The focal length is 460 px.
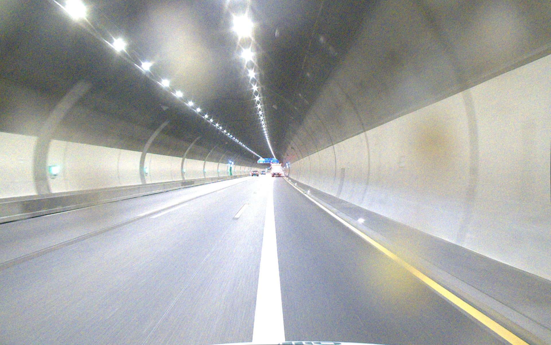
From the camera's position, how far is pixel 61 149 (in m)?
28.0

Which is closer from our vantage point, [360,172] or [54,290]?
[54,290]

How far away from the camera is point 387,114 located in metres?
15.1

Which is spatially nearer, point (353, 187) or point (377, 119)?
point (377, 119)

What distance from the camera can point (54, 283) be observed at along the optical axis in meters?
6.09

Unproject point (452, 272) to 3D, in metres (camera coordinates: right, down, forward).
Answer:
(2.57, 1.45, 6.89)

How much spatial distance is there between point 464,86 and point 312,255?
4.45 metres

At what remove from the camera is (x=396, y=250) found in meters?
9.01

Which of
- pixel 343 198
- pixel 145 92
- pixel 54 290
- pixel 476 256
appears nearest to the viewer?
pixel 54 290

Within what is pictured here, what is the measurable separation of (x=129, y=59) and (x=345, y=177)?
44.0 feet

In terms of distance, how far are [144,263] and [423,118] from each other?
798cm

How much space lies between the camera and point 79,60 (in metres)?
23.0

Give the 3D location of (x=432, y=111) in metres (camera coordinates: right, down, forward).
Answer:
(3.74, -1.35, 11.34)

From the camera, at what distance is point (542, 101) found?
6915 mm

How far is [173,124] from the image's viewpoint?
48.1 metres

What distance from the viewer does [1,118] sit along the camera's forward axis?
69.0ft

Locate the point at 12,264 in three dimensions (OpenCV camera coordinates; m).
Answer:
(-4.17, 1.40, 7.23)

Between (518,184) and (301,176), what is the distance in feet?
183

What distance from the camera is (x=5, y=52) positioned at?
722 inches

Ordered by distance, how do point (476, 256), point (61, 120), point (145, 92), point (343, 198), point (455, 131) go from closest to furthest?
point (476, 256), point (455, 131), point (343, 198), point (61, 120), point (145, 92)

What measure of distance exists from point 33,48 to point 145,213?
9.09 meters

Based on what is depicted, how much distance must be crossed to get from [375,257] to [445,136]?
3915mm
